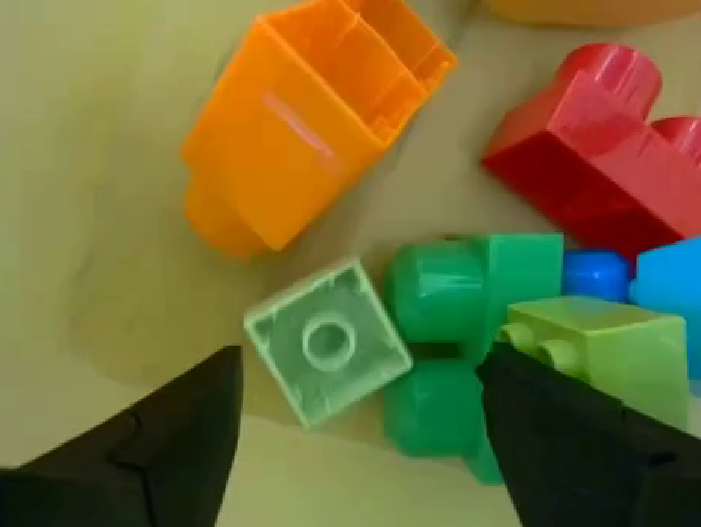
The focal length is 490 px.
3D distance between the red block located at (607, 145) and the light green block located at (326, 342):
3.3 in.
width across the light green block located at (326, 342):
1.2 in.
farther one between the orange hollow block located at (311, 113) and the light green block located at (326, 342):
The light green block.
